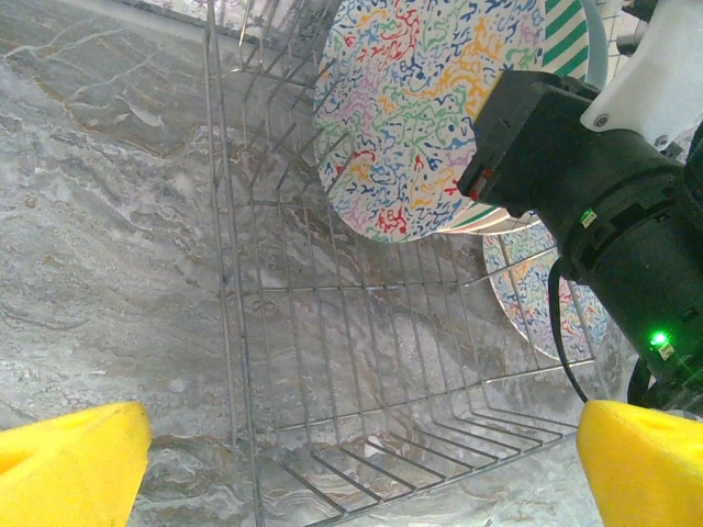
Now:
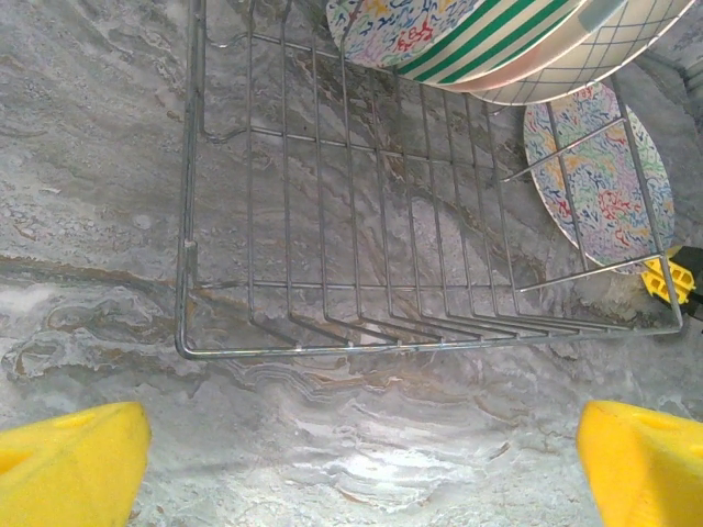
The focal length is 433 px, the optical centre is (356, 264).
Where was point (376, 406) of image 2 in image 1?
[383, 510]
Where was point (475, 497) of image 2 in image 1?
out of view
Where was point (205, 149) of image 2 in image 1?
[222, 307]
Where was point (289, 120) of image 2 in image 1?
[287, 265]
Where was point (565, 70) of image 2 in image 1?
hidden
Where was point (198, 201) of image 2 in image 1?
[221, 357]
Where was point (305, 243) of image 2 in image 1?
[312, 375]
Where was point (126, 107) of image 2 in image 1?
[152, 281]
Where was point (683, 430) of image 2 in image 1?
on the gripper
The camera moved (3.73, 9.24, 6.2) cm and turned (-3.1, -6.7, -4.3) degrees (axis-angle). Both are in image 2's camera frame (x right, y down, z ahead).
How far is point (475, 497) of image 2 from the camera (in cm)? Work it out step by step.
Same point in image 1: out of view, so can't triangulate
Depth by eye ~ 33.3 cm
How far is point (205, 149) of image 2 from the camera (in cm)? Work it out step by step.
Same point in image 1: (222, 307)
Lens distortion: small
With the camera's turn undone = (222, 307) rotated by (3.1, 6.7, 4.3) degrees = (274, 275)
Disparity in y = 275 - 149 = 126 px
Pixels from centre = 275 - 264 = 11 px
Depth = (focal length * move down - pixels from centre * move ahead) / disparity = (433 * 9.24 - 11 * 6.2) / 126 = (4000.92 - 68.2) / 126 = 3932.72 / 126 = 31.2 cm
